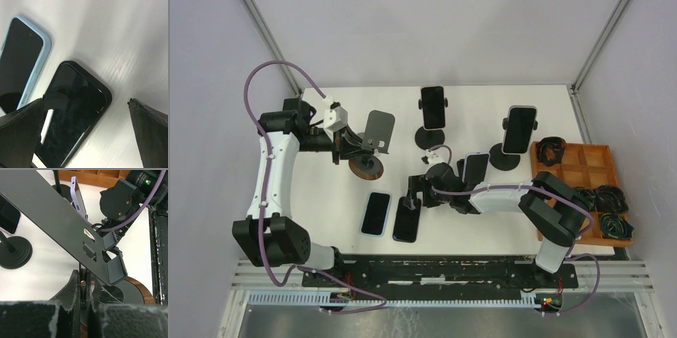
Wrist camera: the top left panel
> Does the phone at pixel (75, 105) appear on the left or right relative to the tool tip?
left
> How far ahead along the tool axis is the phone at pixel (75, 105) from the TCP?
12 mm
